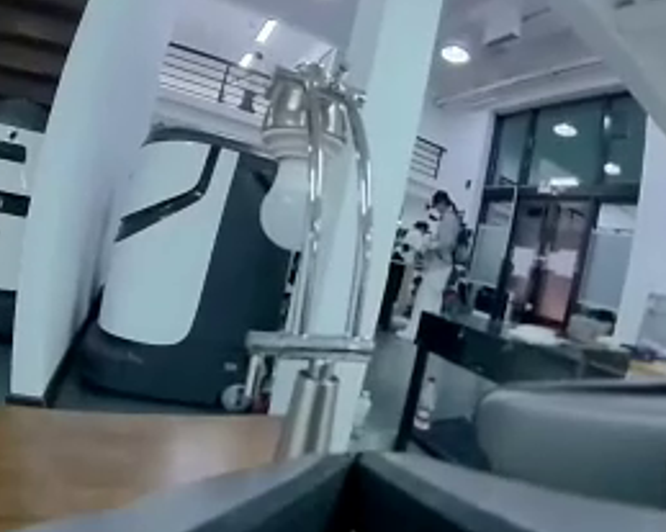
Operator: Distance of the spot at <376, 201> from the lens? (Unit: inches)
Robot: 41.8 inches.
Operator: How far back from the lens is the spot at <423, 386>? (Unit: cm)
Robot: 139.9 centimeters.
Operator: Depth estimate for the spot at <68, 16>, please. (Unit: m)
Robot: 1.596 meters.
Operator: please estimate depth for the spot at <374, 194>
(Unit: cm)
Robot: 105.7 centimeters.
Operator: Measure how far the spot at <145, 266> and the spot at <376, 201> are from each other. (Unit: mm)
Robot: 779 millimeters.
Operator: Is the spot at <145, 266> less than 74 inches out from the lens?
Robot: Yes.
